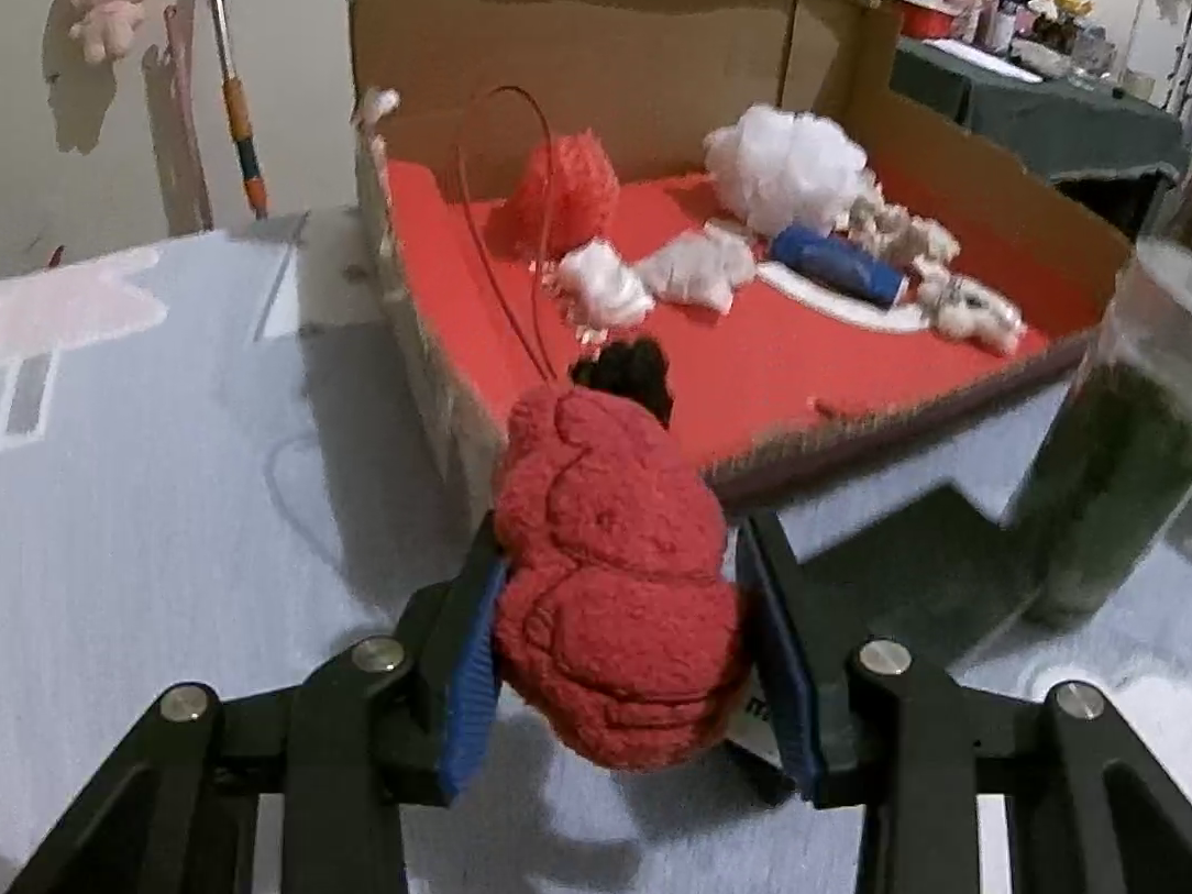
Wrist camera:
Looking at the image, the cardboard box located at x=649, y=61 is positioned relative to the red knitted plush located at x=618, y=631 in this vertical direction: up.
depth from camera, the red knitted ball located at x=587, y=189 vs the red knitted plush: farther
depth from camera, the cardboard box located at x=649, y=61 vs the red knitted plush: farther
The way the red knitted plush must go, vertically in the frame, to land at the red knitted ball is up.
